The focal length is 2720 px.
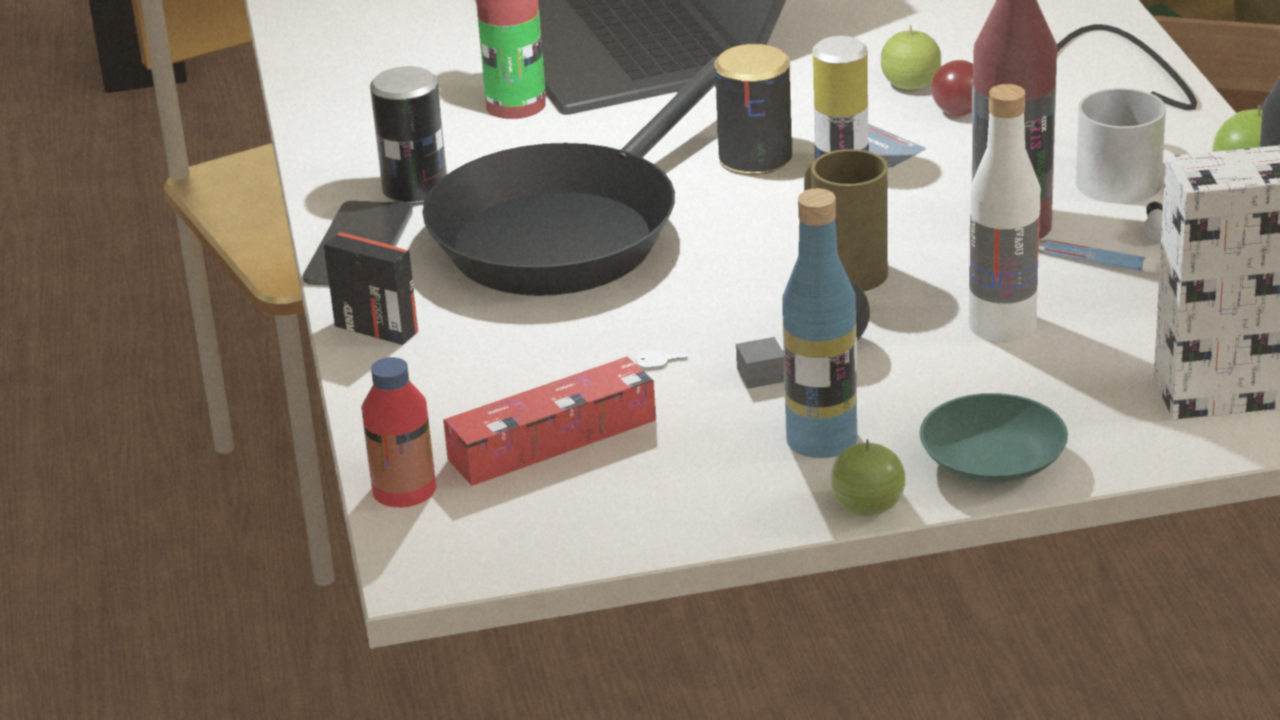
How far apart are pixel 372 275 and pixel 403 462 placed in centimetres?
26.7

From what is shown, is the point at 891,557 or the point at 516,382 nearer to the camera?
the point at 891,557

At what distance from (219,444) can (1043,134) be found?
184.1 cm

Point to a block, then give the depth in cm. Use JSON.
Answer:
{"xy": [760, 362], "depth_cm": 234.9}

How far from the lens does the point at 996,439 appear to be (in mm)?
2268

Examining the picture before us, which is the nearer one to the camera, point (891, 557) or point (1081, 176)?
point (891, 557)

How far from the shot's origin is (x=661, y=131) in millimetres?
2673

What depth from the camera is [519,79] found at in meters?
2.789

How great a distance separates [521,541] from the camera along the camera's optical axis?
7.186 feet

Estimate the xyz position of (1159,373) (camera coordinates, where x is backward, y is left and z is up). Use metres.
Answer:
(-2.314, -0.441, -0.011)

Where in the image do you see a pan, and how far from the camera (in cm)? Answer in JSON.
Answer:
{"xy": [559, 208], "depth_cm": 264.1}

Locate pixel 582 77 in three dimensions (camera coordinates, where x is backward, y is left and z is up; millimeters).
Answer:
(-2859, 60, 296)

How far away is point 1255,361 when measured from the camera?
7.419 ft

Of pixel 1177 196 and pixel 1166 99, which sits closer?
pixel 1177 196

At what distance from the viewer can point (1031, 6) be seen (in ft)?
8.001

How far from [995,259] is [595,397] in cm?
37.2

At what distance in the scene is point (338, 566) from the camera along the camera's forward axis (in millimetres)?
3764

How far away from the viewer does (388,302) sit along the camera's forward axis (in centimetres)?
243.2

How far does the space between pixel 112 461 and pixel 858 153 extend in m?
1.848
